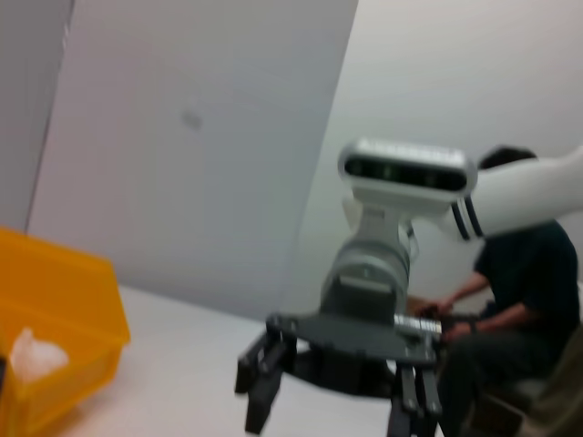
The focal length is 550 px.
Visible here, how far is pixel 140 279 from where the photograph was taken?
0.88m

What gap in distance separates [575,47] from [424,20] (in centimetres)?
68.2

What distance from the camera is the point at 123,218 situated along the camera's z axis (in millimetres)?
866

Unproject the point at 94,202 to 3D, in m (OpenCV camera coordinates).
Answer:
(-0.294, -0.029, 0.858)

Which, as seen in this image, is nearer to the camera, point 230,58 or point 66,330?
point 66,330

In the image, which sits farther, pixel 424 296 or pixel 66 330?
pixel 424 296

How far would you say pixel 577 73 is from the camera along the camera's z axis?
8.237 ft

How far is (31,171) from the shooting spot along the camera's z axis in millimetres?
825

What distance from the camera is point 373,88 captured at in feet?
8.33

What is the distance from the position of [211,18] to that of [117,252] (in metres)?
0.39

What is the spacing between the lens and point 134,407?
1.602ft

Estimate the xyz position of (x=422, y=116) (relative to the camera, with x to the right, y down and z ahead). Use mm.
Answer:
(629, -482, 2563)

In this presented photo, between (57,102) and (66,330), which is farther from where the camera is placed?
(57,102)

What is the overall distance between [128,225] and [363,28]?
6.328 feet

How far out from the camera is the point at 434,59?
251.1 centimetres

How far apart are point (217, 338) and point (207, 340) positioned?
0.02 metres

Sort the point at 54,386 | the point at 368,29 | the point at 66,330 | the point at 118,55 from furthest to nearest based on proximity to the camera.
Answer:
the point at 368,29
the point at 118,55
the point at 66,330
the point at 54,386

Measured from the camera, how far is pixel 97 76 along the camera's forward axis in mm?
829

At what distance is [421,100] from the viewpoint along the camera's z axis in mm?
2549

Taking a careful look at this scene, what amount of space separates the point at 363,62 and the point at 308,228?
34.13 inches

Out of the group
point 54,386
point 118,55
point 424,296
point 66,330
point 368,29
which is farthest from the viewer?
point 424,296

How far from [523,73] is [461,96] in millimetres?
284

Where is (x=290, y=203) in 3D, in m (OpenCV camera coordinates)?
(0.008, -0.029, 0.884)
